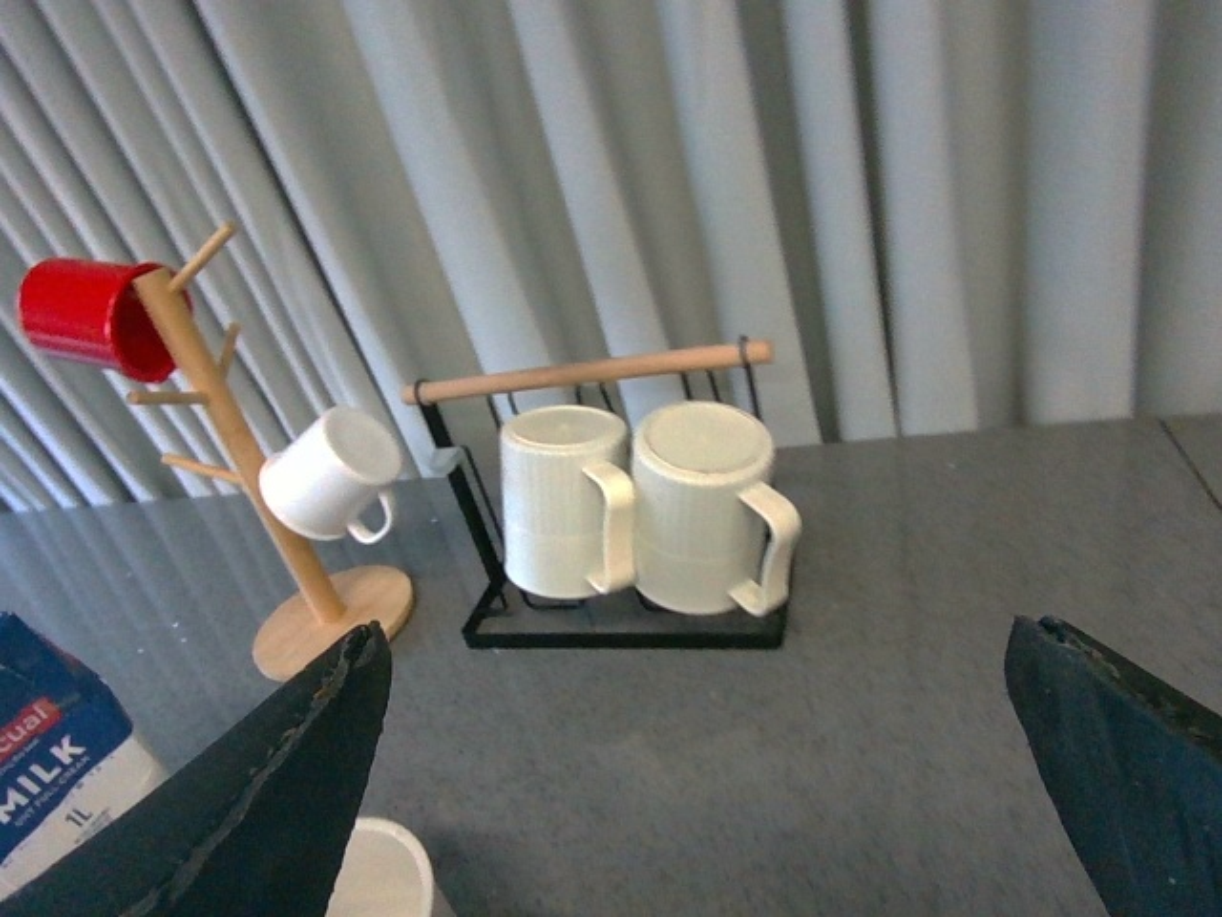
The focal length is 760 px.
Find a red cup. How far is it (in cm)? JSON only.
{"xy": [81, 318], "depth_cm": 47.1}
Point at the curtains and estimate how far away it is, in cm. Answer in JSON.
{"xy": [860, 190], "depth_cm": 56.5}
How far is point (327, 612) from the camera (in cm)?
60.2
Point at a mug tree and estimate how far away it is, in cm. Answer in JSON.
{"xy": [325, 619], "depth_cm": 60.4}
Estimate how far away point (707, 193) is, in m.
0.592
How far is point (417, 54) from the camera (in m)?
0.563
